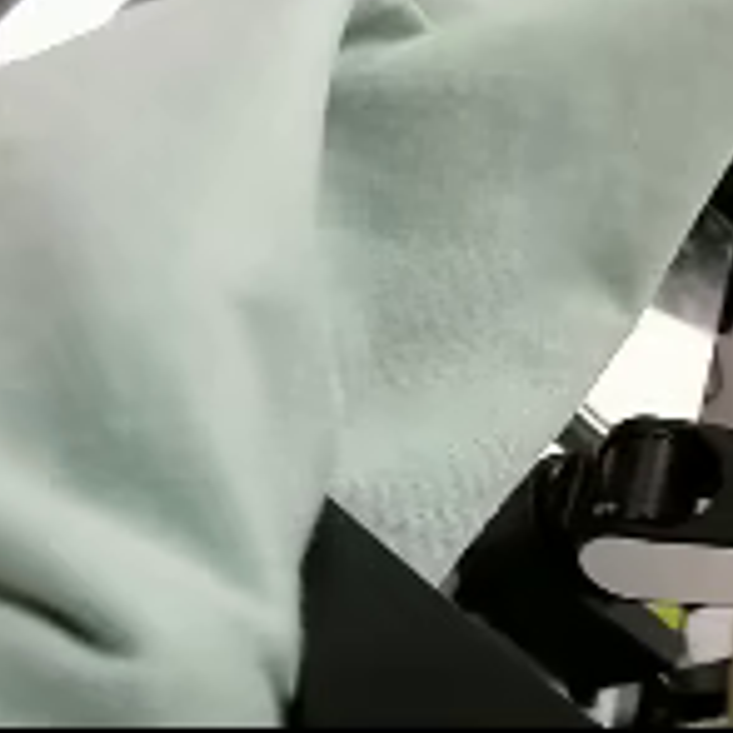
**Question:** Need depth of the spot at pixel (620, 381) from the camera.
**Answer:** 957 mm

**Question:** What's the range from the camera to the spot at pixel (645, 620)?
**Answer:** 715 mm

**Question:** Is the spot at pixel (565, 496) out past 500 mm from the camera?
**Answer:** Yep

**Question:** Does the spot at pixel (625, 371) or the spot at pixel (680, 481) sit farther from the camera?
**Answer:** The spot at pixel (625, 371)

